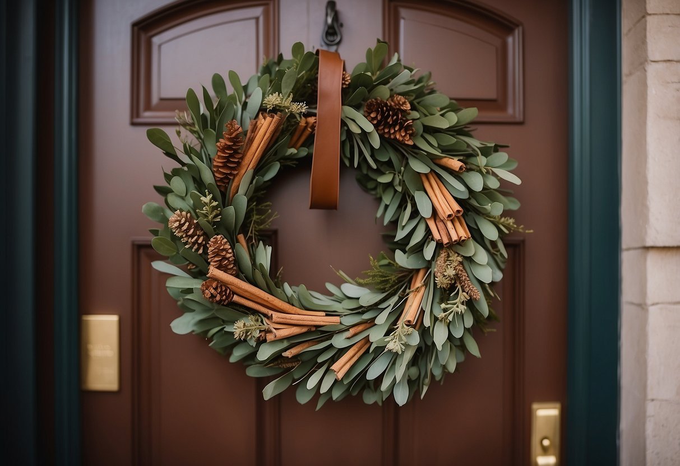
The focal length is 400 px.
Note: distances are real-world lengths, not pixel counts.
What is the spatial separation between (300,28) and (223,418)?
2.92 feet

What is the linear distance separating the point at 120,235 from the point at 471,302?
0.77 meters

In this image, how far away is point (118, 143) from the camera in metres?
0.90

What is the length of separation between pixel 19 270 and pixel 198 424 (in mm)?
504

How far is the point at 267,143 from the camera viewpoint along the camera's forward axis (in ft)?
2.55

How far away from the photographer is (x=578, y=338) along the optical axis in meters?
0.87

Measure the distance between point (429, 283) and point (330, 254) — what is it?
9.2 inches

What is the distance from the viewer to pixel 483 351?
35.4 inches

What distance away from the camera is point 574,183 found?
2.87 ft

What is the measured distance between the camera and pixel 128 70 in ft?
2.95

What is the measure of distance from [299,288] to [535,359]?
565mm

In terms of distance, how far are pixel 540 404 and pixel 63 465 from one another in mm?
1068

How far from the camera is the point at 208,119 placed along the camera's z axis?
2.60 ft

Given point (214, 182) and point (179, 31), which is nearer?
point (214, 182)

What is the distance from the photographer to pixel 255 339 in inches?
29.6

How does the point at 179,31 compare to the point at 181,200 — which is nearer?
the point at 181,200

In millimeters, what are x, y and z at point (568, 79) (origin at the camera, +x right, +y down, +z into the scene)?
(514, -347, 899)

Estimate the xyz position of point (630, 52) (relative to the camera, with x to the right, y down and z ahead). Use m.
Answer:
(0.61, -0.38, 0.83)

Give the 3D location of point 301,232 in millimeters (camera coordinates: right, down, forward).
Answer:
(-87, -2, 897)

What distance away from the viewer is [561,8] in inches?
35.6
